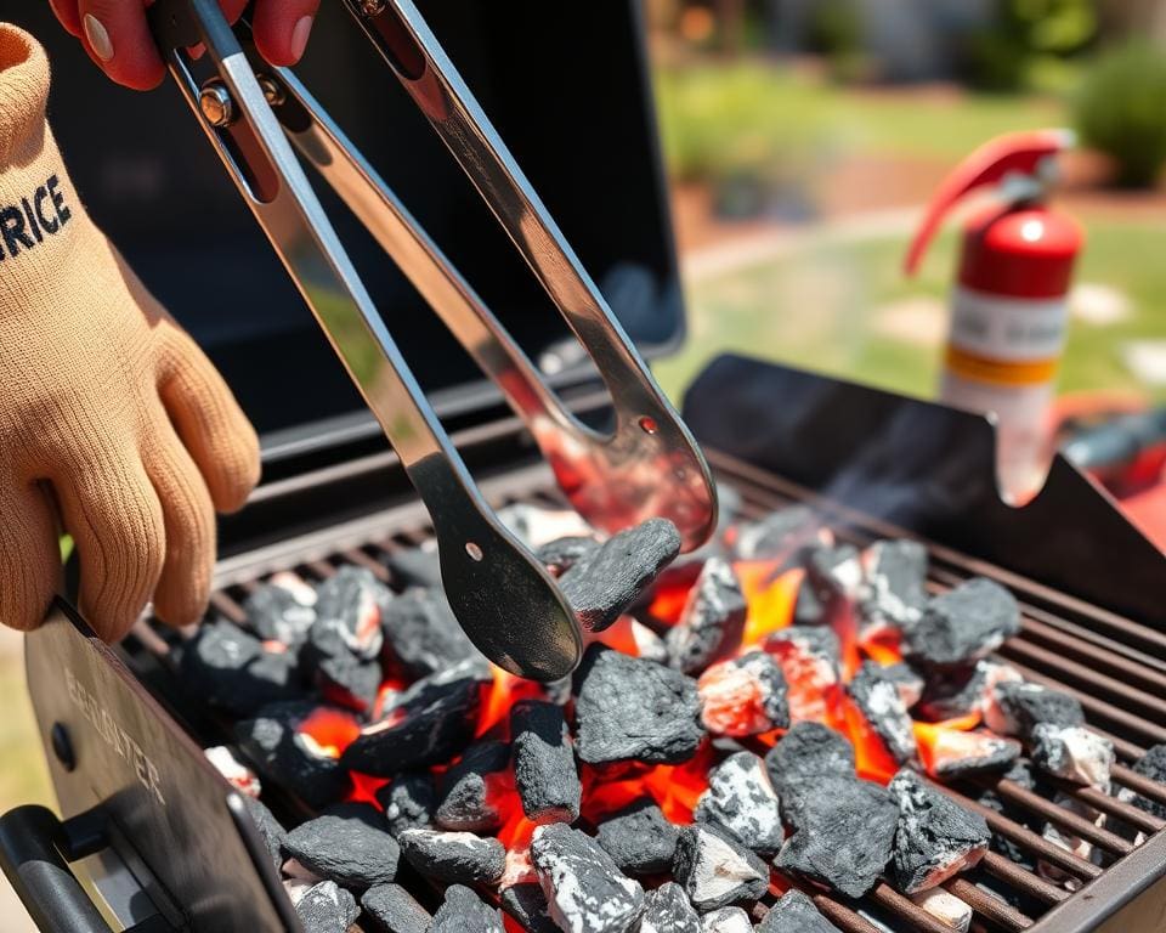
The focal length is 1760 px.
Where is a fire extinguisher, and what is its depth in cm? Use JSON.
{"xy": [1007, 294], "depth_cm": 169.0}
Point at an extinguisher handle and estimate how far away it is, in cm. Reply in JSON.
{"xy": [984, 175], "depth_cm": 170.7}
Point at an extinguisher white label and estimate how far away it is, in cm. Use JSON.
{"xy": [1007, 326], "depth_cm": 169.3}
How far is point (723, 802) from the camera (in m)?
1.251
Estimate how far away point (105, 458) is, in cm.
120.1
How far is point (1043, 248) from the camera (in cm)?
167.1
